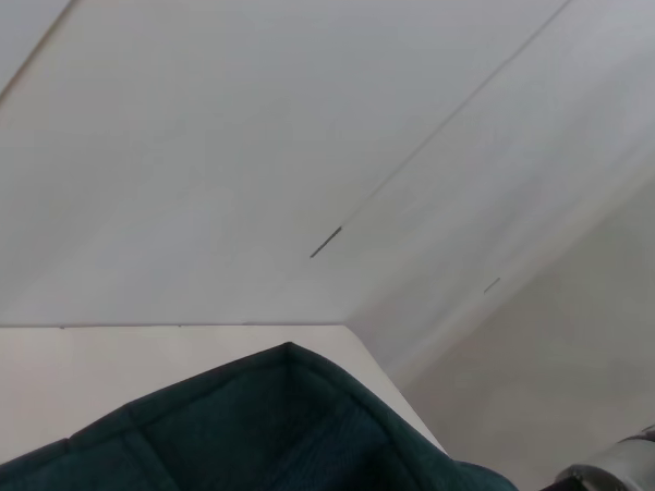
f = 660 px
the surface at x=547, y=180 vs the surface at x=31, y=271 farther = the surface at x=547, y=180
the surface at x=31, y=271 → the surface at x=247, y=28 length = 196 millimeters
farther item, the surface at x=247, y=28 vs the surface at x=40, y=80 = the surface at x=247, y=28
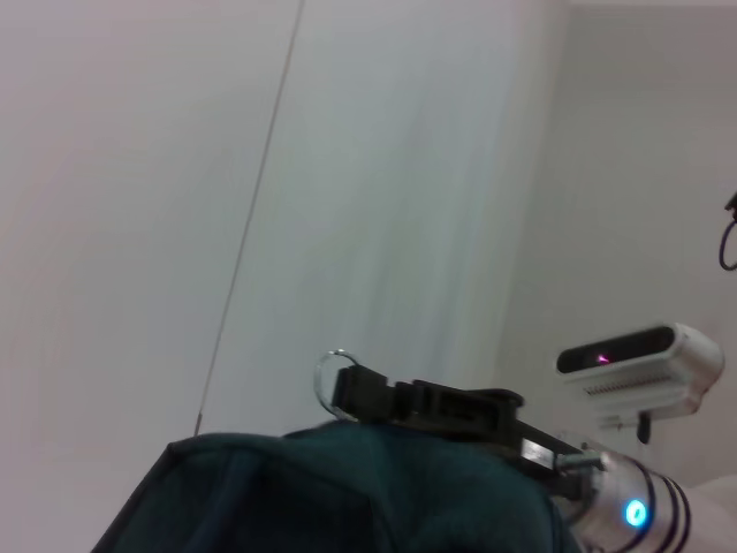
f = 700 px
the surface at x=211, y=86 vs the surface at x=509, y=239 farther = the surface at x=509, y=239
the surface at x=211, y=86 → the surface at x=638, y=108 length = 1251 millimeters
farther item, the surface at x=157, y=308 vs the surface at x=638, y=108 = the surface at x=638, y=108
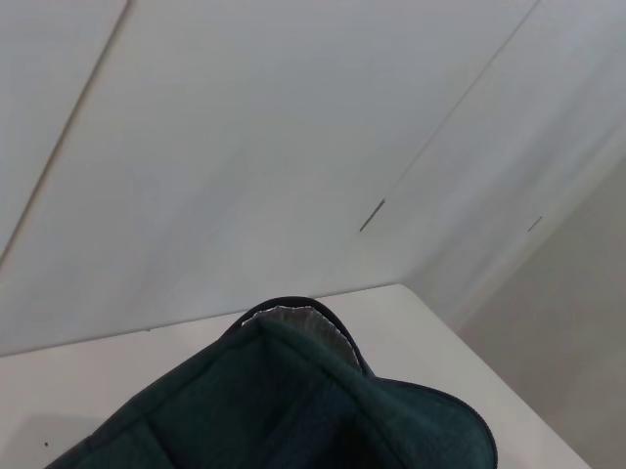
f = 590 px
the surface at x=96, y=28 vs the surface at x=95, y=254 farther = the surface at x=95, y=254
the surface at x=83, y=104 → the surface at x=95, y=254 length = 115 millimeters
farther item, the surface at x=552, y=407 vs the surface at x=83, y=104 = the surface at x=552, y=407
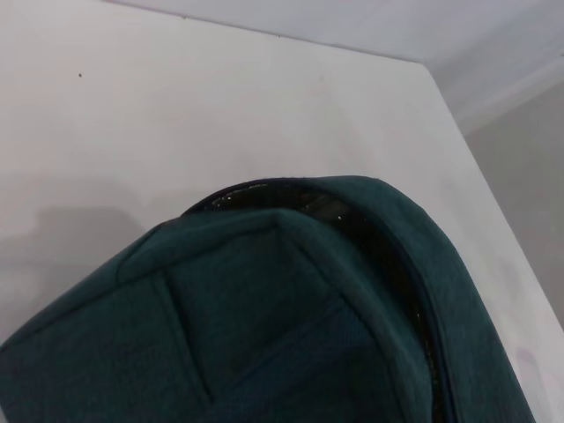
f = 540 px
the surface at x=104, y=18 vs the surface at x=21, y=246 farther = the surface at x=104, y=18
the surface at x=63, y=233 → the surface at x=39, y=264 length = 25 millimeters
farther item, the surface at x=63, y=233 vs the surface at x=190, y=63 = the surface at x=190, y=63
